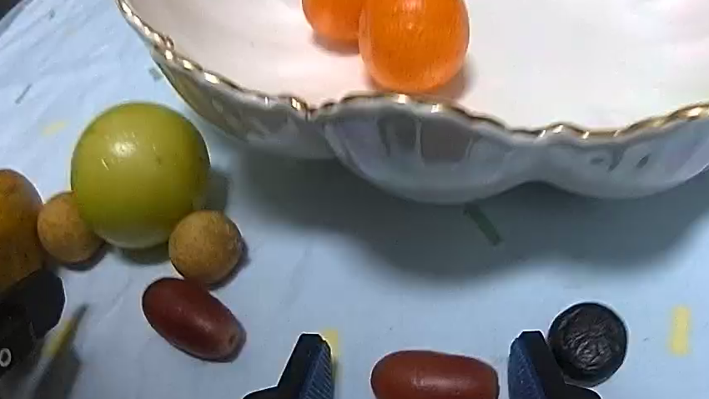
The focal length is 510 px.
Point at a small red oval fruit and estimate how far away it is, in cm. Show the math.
Location: (434, 386)
Edge pixels: (370, 384), (499, 393)
Apparent span = √((499 - 370)² + (393 - 384)²) = 129 px
True span ≈ 3.1 cm
Depth = focal length · true span / apparent span = 510 · 3.1 / 129 = 12.3 cm
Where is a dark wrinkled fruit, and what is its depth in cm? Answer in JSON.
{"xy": [589, 342], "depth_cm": 12.1}
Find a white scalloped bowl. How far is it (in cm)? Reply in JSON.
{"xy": [662, 154], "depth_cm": 9.8}
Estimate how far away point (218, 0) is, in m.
0.204
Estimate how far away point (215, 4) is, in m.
0.200
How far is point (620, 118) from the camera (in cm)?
17.6
